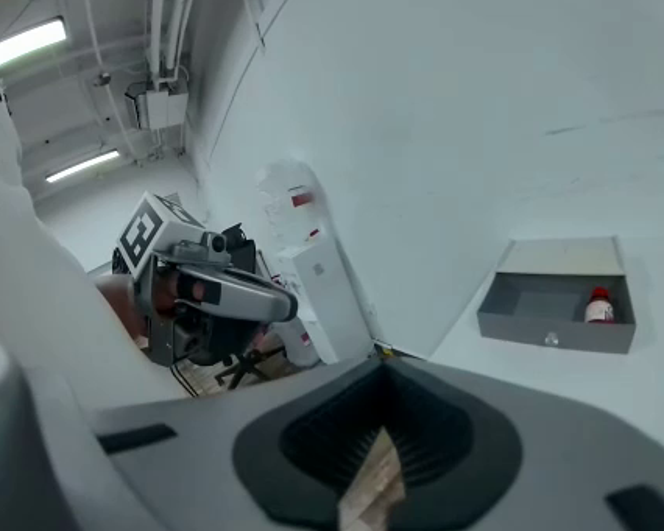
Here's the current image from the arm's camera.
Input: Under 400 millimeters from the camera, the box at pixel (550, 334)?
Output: Yes.
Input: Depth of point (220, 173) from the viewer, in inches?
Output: Approximately 89.5 inches.
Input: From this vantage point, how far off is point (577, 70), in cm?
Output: Approximately 21.4 centimeters.
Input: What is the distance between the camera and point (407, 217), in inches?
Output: Approximately 29.4 inches.
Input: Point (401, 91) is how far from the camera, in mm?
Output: Approximately 549 millimeters.
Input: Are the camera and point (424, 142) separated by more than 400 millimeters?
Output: Yes.
